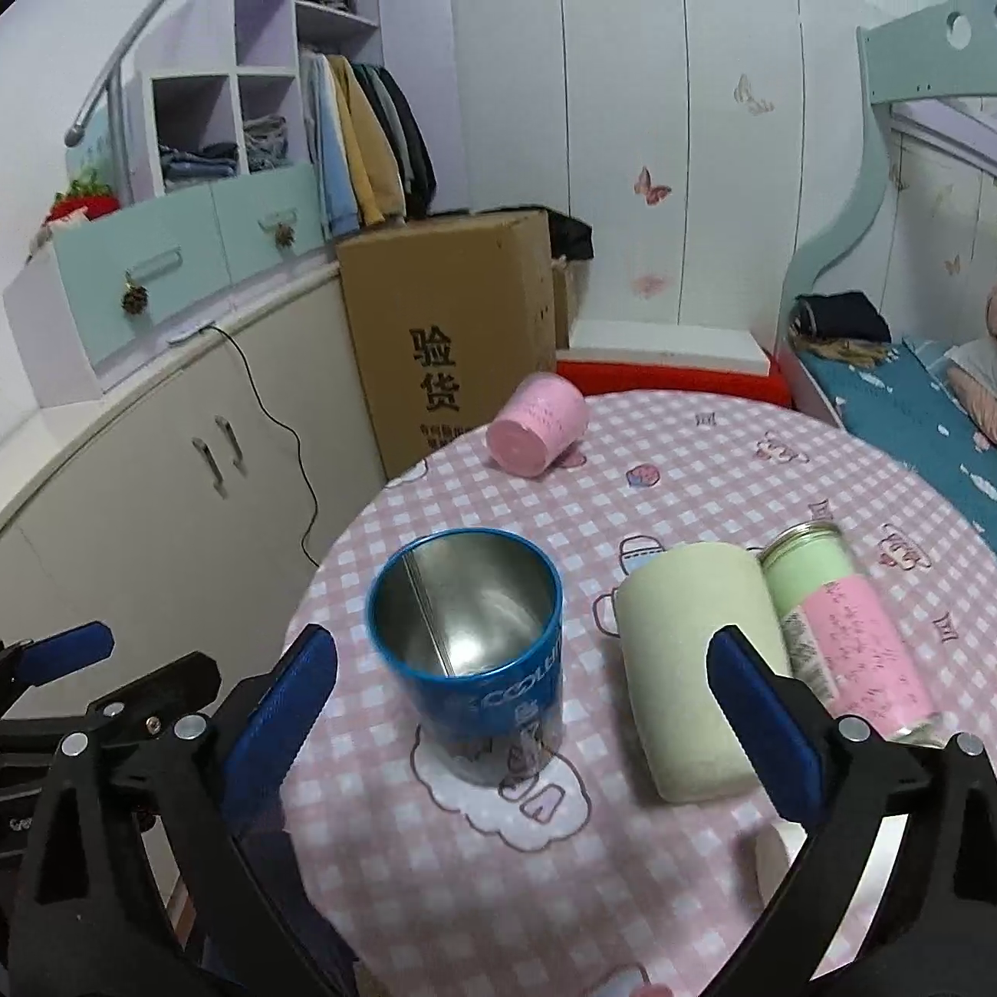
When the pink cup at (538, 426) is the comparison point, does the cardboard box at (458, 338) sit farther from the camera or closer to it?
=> Farther
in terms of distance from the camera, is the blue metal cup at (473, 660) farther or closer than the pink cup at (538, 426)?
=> Closer
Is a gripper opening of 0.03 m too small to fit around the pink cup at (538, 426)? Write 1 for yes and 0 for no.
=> 1
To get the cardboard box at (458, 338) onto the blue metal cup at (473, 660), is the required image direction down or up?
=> Down
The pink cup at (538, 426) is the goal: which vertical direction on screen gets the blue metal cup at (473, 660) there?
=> Up
